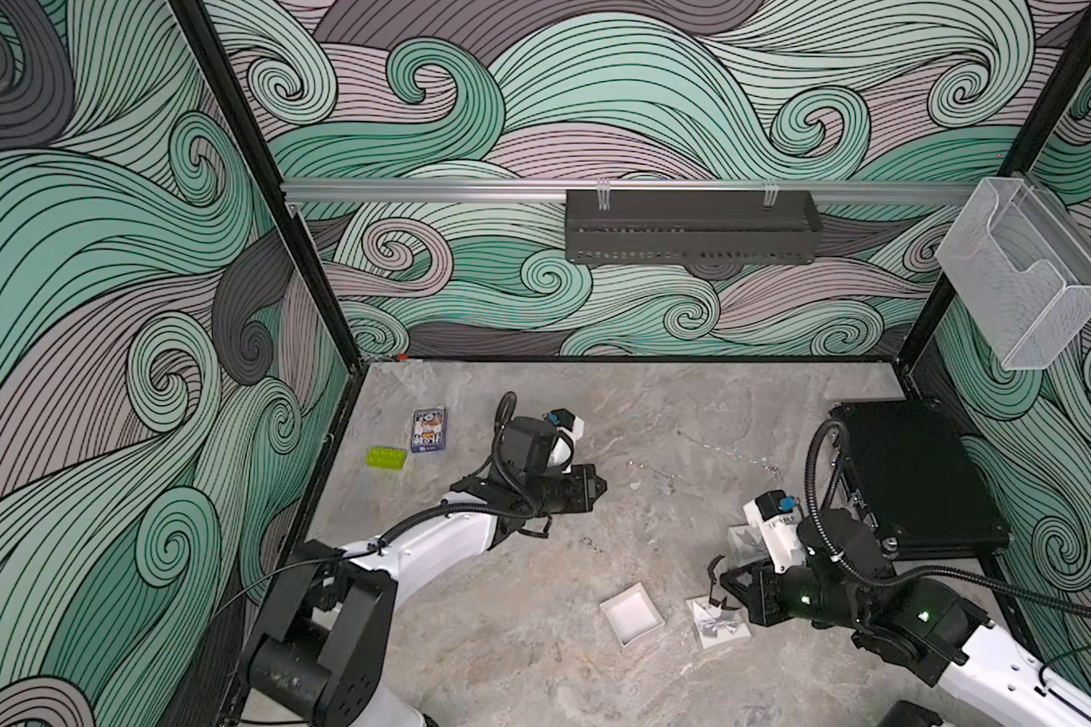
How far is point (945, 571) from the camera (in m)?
0.575
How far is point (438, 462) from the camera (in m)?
1.070
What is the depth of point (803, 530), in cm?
59.6
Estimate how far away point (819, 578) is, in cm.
59.3
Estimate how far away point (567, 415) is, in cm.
83.4
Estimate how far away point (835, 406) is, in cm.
108.5
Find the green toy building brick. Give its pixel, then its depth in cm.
(376, 458), 105.4 cm
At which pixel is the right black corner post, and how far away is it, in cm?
(923, 325), 118.8 cm
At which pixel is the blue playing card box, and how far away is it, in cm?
(428, 423), 110.5 cm
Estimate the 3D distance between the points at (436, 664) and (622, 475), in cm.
42.8
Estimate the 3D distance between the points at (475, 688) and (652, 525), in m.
0.368
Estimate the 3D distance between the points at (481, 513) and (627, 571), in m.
0.385
